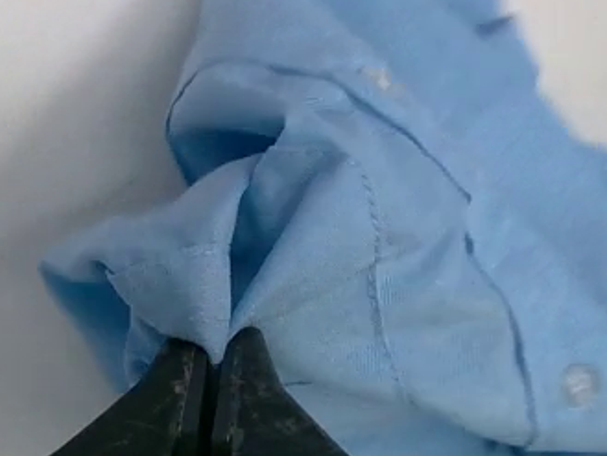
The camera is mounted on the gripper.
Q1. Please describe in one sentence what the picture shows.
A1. A dark two-fingered gripper is pinching a crumpled light blue garment with visible seams, which lies on a whitish surface.

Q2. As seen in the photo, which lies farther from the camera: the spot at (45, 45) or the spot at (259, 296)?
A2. spot at (45, 45)

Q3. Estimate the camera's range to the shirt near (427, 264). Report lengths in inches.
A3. 8.1

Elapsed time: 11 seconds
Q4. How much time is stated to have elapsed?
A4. 11 seconds

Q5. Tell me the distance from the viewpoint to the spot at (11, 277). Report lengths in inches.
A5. 9.2

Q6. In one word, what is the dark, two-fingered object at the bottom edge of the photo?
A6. Gripper

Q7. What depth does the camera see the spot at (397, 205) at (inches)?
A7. 7.6

